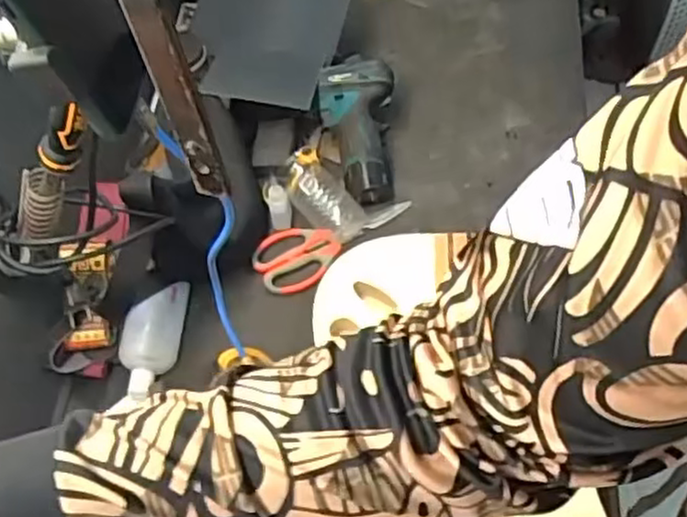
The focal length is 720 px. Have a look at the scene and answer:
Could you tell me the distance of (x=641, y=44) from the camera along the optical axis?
1406mm

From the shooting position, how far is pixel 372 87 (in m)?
0.909

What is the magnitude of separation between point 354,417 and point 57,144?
31.4cm

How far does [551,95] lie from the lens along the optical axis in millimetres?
969

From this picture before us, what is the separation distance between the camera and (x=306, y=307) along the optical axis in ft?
2.727

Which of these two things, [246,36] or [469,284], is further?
[246,36]

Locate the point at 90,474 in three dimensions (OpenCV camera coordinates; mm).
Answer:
(-122, 104, 339)

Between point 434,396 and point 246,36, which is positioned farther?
point 246,36

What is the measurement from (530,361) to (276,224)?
1.987 feet

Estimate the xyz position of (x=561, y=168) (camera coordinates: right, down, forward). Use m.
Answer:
(0.090, -0.037, 0.303)

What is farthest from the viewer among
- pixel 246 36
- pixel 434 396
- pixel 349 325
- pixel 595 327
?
pixel 246 36

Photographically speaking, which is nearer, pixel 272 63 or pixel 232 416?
pixel 232 416

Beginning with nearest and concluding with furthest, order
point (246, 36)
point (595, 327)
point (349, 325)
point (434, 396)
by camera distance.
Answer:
point (595, 327)
point (434, 396)
point (349, 325)
point (246, 36)

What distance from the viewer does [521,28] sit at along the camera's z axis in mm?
1042

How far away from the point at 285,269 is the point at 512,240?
54.4cm

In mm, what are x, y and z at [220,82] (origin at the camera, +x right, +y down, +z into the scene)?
(-173, -246, 1015)

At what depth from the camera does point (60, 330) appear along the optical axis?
77.0 centimetres

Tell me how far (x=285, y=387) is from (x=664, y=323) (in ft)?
0.618

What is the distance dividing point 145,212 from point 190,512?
394 millimetres

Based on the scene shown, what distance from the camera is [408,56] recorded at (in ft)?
3.411

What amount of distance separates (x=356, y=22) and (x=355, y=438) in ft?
2.740

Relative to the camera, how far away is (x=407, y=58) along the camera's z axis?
1038mm

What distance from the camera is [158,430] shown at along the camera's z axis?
1.168ft
